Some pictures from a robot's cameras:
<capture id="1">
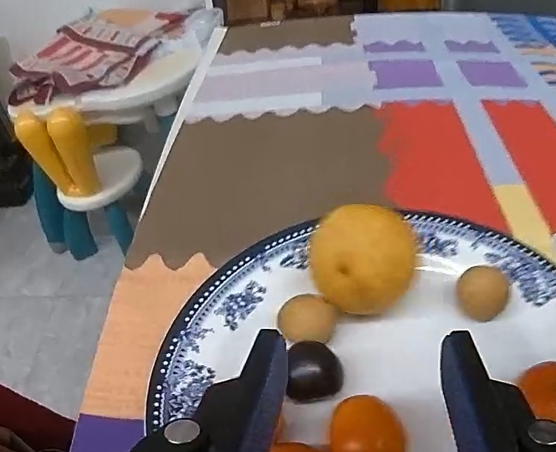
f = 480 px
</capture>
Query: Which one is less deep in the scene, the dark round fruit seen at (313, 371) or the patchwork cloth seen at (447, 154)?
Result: The dark round fruit is nearer the lens.
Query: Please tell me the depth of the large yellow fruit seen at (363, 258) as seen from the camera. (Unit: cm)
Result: 18.8cm.
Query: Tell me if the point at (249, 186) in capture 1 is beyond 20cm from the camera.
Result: Yes.
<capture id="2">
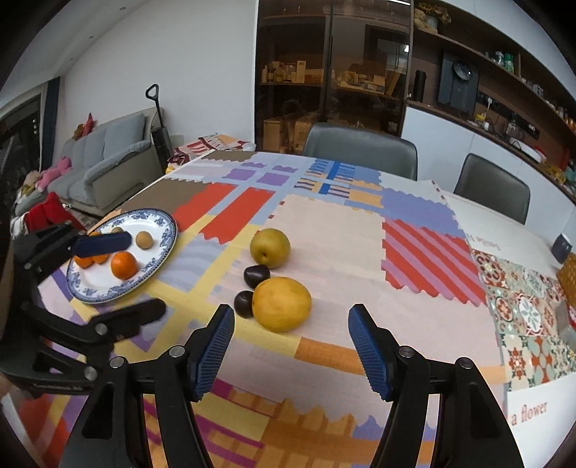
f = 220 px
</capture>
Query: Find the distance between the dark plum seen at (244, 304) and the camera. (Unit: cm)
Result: Around 20.7cm.
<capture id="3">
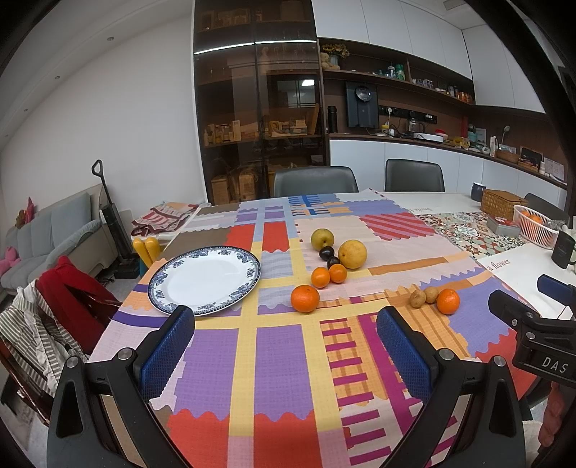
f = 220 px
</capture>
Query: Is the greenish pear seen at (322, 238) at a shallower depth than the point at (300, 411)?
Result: No.
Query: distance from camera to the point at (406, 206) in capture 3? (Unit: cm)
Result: I'd say 69.1cm.
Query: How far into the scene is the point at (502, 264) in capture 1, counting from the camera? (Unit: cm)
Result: Around 22.6cm.
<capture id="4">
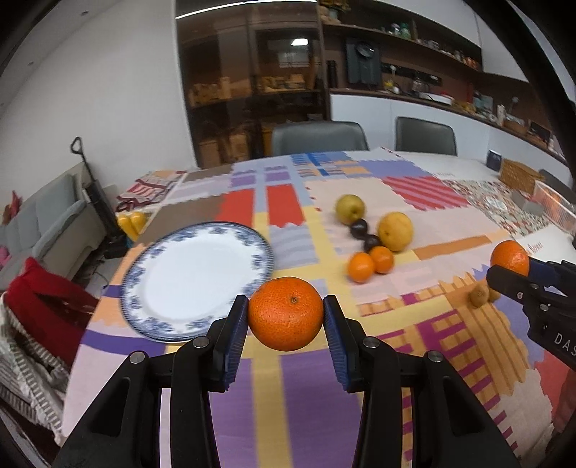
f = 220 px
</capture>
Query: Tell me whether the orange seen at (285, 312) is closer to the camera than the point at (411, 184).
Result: Yes.
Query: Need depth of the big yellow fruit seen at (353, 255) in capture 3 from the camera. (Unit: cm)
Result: It's 36.2cm away.
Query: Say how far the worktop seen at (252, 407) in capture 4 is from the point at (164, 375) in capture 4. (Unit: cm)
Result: Just about 11.7cm.
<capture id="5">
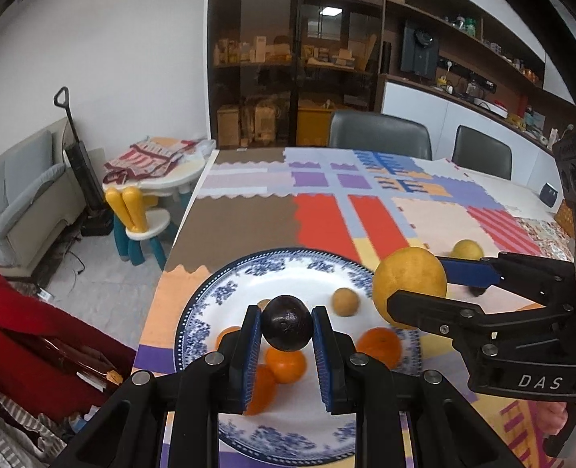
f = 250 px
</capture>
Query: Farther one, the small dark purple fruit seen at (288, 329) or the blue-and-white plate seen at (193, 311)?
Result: The blue-and-white plate, I'd say.
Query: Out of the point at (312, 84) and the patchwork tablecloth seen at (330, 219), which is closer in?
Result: The patchwork tablecloth seen at (330, 219) is nearer.
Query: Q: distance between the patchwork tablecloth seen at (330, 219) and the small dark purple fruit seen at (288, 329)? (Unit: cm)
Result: Around 26.3cm, point to point.
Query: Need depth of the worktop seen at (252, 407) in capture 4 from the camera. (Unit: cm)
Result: 14.2cm, roughly.
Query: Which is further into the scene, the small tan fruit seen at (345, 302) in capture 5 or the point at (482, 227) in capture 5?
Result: The point at (482, 227) in capture 5.
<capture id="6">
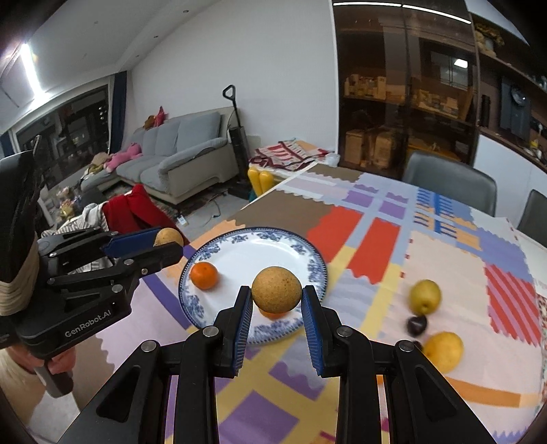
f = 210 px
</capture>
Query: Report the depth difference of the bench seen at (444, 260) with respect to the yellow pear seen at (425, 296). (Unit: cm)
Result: Around 8.8cm deeper.
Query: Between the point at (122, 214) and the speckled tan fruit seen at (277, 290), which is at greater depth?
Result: The point at (122, 214).
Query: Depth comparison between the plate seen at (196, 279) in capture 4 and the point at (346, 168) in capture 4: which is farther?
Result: The point at (346, 168) in capture 4, it's more distant.
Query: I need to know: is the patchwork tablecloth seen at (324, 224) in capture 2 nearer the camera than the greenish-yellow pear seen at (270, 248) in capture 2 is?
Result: No.
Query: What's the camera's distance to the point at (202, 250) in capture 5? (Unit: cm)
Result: It's about 28.6cm away.
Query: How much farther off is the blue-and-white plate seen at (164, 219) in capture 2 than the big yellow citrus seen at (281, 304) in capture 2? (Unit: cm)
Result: My estimate is 14.3cm.
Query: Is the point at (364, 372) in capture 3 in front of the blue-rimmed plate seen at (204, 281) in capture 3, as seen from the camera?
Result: Yes.
